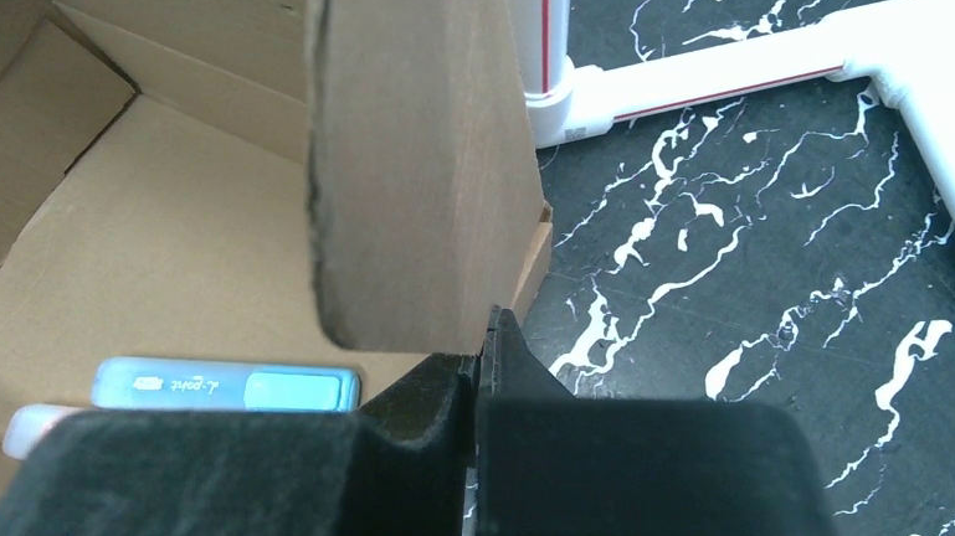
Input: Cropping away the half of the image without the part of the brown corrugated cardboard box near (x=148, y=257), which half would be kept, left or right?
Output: left
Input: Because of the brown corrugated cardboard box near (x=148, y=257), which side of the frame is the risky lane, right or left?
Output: left
